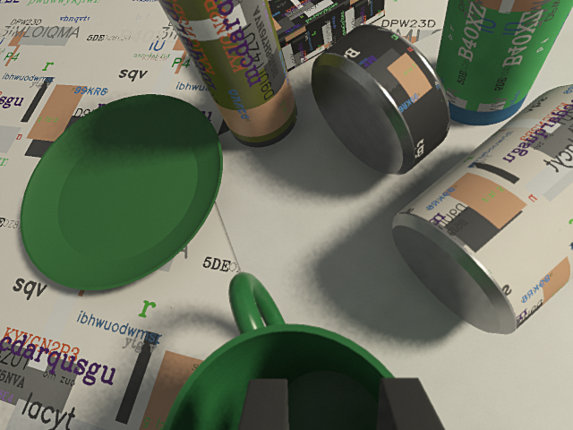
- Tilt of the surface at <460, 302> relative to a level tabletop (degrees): 90 degrees
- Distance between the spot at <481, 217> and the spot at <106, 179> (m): 0.26m
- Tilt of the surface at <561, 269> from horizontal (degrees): 55 degrees
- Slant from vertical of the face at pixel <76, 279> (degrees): 62 degrees
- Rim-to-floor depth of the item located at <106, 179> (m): 0.01m
